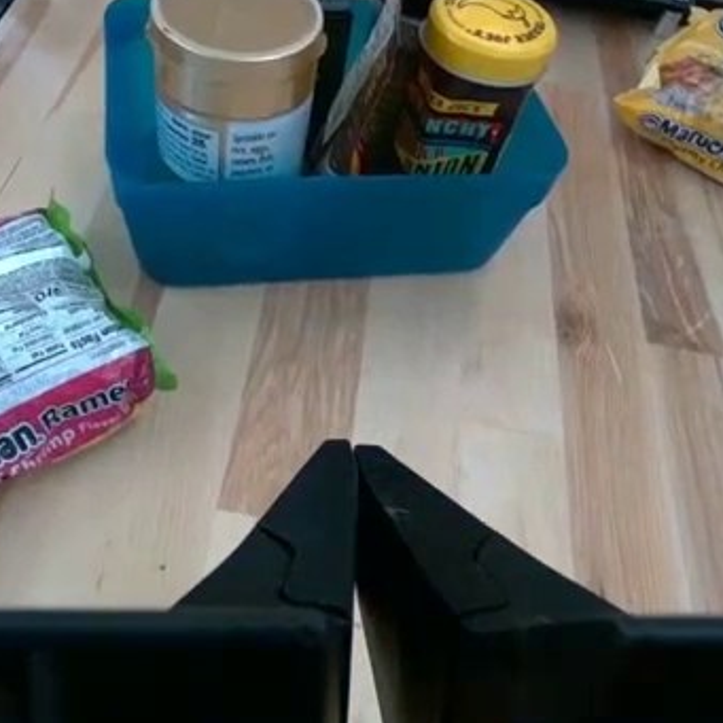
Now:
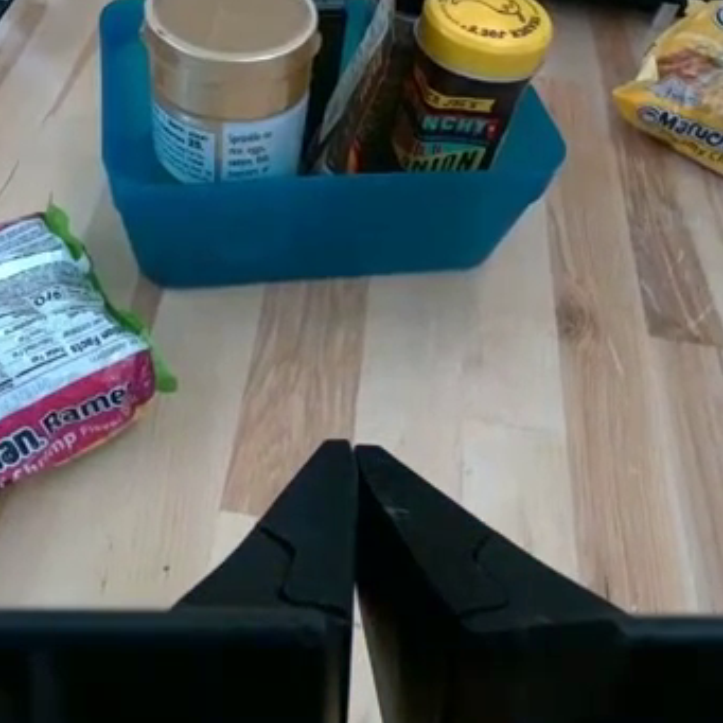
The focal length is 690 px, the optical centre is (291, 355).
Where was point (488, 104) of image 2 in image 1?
[492, 109]
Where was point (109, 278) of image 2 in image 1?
[109, 275]
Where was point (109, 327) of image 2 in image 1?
[109, 324]
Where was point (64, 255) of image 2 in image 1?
[65, 251]
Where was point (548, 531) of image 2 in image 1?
[543, 533]
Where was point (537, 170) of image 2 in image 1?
[539, 175]
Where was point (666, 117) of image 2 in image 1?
[668, 125]
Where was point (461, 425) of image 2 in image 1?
[459, 428]
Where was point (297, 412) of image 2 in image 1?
[296, 412]
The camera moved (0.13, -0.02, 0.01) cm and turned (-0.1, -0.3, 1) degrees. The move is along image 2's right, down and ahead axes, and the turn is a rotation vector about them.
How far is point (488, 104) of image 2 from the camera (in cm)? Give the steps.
Same point in image 1: (492, 109)
Lens distortion: small
Corrected for the turn = (492, 109) rotated by (0.1, 0.3, -1) degrees = (492, 104)
Shift in x = 492 - 488 = 4 px, too small to triangulate
Depth by eye: about 26.0 cm
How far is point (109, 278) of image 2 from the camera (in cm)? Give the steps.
Same point in image 1: (109, 275)
Lens distortion: small
Corrected for the turn = (109, 275) rotated by (0.1, 0.3, -1) degrees = (111, 277)
Shift in x = 111 - 109 = 2 px, too small to triangulate
Depth by eye: about 30.6 cm
